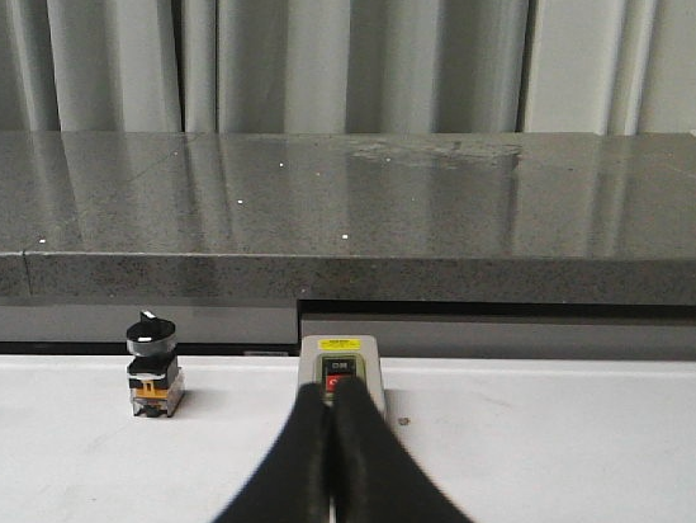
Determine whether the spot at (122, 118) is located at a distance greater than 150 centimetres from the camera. no
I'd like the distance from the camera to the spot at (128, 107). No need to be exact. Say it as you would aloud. one hundred ten centimetres
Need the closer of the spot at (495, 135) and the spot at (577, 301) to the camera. the spot at (577, 301)
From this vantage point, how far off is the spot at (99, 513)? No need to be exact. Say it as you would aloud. thirty-seven centimetres
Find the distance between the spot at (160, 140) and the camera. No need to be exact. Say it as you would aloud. one hundred three centimetres
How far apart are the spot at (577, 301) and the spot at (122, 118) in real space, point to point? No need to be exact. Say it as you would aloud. eighty-nine centimetres
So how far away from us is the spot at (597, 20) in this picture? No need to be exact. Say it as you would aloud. one hundred four centimetres
